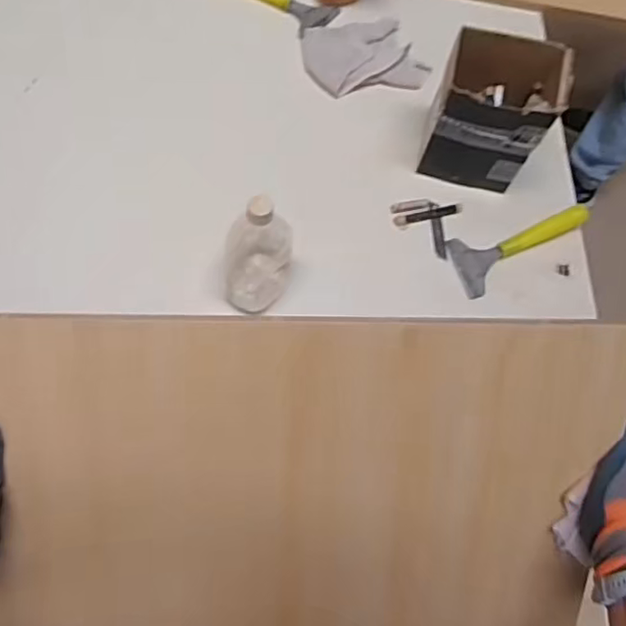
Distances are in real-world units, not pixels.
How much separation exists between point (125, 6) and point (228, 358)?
0.880 meters

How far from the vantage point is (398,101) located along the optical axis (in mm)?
1018

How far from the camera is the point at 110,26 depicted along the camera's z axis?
1.057m

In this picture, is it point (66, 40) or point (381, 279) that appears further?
point (66, 40)

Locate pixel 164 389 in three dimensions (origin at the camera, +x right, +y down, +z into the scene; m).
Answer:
(-0.124, 0.064, 0.479)

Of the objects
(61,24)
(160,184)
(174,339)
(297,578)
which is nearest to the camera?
(174,339)

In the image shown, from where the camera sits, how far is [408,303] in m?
0.859

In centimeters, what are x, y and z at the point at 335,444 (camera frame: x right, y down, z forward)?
(1.9, 11.3, 49.9)

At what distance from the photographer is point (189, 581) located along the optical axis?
534 millimetres

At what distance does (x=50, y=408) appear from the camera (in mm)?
476

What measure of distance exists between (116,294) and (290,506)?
555mm

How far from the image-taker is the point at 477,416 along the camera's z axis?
1.645 ft

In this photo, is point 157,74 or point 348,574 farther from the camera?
point 157,74

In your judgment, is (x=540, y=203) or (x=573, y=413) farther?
(x=540, y=203)

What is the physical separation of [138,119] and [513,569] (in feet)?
2.810

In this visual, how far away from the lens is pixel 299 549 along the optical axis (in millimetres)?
509

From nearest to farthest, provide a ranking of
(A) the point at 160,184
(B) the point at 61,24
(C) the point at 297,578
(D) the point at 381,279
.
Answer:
(C) the point at 297,578 < (D) the point at 381,279 < (A) the point at 160,184 < (B) the point at 61,24

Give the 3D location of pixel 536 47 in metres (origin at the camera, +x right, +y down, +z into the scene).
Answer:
(0.293, -0.346, 0.833)

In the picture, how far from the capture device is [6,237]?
872 mm

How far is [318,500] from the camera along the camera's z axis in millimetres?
504

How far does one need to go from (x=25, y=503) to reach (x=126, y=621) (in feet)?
0.550

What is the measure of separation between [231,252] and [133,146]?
11.76 inches

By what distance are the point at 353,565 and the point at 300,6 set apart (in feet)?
3.146
